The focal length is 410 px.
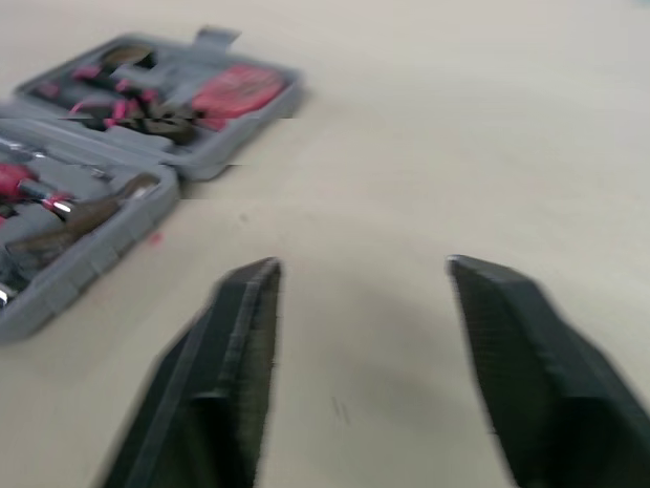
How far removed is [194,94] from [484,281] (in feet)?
0.858

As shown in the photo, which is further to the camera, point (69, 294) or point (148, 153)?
point (148, 153)

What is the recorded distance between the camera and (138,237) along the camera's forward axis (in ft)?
0.694

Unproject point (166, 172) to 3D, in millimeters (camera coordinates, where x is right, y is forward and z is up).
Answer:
(-88, 225, 39)

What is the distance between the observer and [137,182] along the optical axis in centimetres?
22.1

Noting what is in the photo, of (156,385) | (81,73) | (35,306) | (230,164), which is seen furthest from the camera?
(81,73)

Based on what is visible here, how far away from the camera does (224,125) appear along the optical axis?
25.9 cm

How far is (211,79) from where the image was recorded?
290 mm

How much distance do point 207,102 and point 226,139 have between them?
1.70 inches

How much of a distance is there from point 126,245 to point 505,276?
185mm

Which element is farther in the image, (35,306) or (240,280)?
(35,306)

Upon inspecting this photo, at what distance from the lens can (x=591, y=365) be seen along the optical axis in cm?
6.2

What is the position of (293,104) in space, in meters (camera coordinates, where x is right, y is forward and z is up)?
(-0.023, 0.292, 0.100)

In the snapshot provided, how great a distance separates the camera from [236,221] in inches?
9.06

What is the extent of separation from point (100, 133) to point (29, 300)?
5.07 inches

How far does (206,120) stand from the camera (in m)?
0.265

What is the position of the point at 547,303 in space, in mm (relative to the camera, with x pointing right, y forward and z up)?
(38, 69, -10)

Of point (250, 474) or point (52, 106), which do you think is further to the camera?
point (52, 106)

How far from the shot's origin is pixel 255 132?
0.291 metres

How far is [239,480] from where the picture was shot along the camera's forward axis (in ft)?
0.213

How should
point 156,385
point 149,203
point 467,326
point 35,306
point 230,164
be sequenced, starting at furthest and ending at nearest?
point 230,164
point 149,203
point 35,306
point 467,326
point 156,385

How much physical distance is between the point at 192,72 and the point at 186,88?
3.0 centimetres

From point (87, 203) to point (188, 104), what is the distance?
10.4 centimetres
